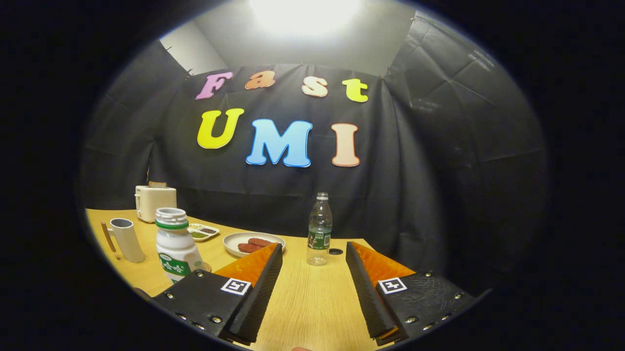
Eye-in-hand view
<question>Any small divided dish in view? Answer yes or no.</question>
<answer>yes</answer>
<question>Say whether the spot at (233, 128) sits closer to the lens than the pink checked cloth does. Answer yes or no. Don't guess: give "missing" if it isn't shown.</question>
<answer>missing</answer>
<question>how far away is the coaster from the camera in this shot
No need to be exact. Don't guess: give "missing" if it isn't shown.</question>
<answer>roughly 503 millimetres</answer>
